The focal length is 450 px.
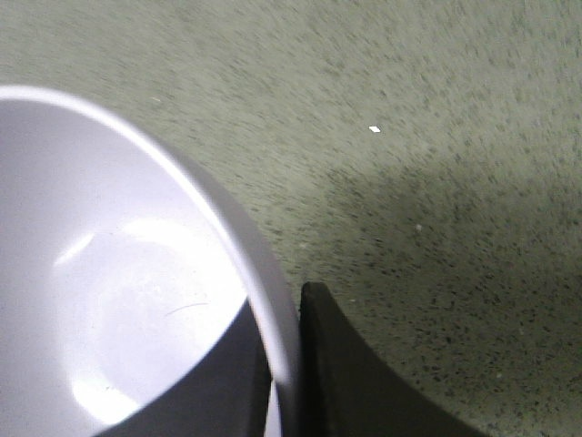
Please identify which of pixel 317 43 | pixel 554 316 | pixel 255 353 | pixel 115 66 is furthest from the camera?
pixel 115 66

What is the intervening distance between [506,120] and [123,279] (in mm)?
224

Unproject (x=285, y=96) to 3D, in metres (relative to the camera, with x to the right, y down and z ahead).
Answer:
(-0.003, -0.078, 0.328)

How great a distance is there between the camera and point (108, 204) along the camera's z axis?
5.87 inches

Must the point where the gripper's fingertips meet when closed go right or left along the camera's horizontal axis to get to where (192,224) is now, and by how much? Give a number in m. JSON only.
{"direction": "left", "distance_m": 0.031}

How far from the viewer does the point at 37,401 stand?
0.498ft

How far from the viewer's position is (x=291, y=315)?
105 mm

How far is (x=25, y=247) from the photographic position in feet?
0.51

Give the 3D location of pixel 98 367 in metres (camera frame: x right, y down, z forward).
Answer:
(-0.066, 0.056, 0.157)

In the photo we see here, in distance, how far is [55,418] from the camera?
5.92 inches

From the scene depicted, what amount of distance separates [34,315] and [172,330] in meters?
0.05

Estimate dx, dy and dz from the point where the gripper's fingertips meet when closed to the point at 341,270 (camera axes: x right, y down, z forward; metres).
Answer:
(0.031, 0.010, 0.149)

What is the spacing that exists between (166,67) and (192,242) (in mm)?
285

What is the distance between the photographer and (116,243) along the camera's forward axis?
6.01 inches

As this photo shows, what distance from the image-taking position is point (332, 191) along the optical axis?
0.29 metres

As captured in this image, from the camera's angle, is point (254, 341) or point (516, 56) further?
point (516, 56)

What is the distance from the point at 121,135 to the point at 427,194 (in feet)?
0.63

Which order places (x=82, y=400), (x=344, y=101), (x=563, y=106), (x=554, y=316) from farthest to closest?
(x=344, y=101)
(x=563, y=106)
(x=554, y=316)
(x=82, y=400)

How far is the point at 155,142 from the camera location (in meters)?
0.10

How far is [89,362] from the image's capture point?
0.516 ft

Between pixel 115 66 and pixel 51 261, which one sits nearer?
pixel 51 261

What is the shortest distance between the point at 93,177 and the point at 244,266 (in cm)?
8.1

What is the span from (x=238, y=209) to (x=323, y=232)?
0.18 m

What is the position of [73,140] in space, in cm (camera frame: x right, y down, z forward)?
(-6.3, -1.8, 13.2)

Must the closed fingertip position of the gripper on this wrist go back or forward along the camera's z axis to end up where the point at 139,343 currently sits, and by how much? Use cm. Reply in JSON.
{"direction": "forward", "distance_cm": 3.3}

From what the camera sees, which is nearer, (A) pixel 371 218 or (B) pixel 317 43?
(A) pixel 371 218

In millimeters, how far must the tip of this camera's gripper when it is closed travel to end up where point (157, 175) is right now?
57
